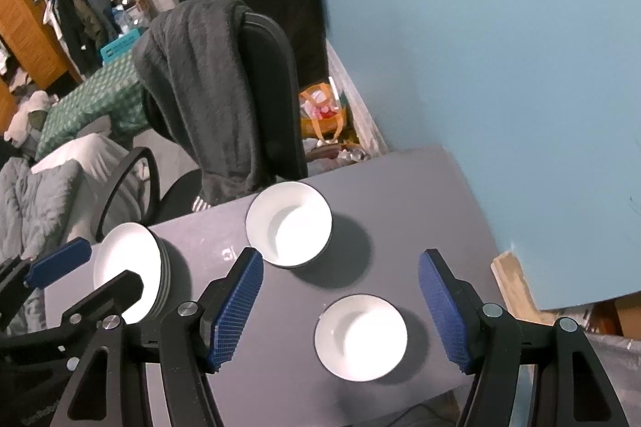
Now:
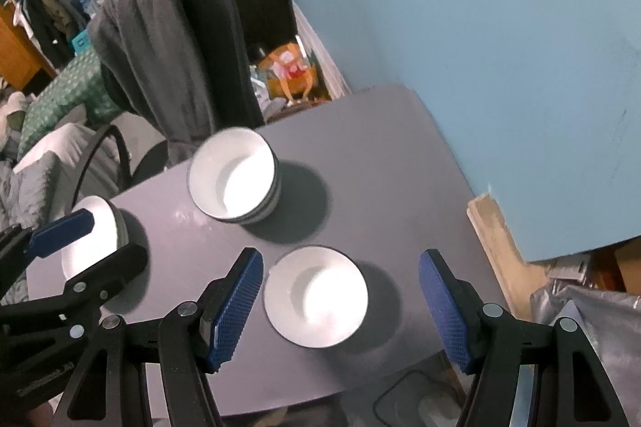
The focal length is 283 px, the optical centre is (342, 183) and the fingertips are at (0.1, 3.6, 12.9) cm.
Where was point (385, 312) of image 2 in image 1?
[416, 351]
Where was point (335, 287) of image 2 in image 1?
[375, 328]
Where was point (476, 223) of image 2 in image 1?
[499, 277]
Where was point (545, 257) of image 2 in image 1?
[555, 307]
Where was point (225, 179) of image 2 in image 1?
[277, 225]
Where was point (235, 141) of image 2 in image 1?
[291, 191]
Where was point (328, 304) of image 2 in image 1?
[368, 343]
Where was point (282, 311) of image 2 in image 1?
[328, 349]
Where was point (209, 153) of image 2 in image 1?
[265, 200]
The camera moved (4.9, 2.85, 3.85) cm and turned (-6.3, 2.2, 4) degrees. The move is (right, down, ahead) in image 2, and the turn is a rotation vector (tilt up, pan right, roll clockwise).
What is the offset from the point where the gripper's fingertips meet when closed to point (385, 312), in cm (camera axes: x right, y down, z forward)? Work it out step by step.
In image 1: (416, 351)
Lens distortion: too large to triangulate
Depth ~ 30.5 cm
Right of the camera ~ 5.1 cm
Down from the camera ~ 15.2 cm
From the fingertips = (right, down, depth) - fingertips = (5.1, 15.2, 30.5) - (0.1, 3.6, 12.9) = (5.0, 11.6, 17.6) cm
Would the fingertips close on that exact spot? no
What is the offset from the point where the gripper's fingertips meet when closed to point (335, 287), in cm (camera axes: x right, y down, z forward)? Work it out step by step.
In image 1: (375, 328)
Lens distortion: too large to triangulate
Depth ~ 30.4 cm
Right of the camera ~ -0.7 cm
Down from the camera ~ 11.7 cm
From the fingertips = (right, down, depth) - fingertips = (-0.7, 11.7, 30.4) - (0.1, 3.6, 12.9) = (-0.8, 8.1, 17.5) cm
Would the fingertips close on that exact spot? no
